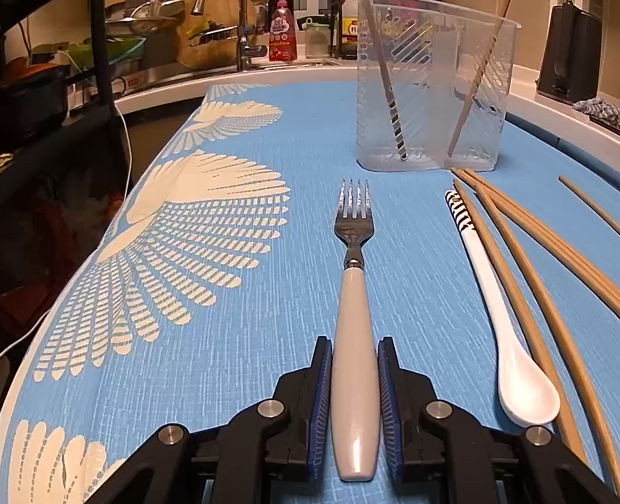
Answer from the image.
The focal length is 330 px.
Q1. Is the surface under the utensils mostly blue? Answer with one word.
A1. Yes

Q2. camera distance: pixel (528,368) less than the worktop at pixel (248,322)?
A2. yes

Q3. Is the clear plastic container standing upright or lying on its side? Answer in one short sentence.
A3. The clear plastic container is standing upright.

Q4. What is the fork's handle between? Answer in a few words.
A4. The two black gripper fingers

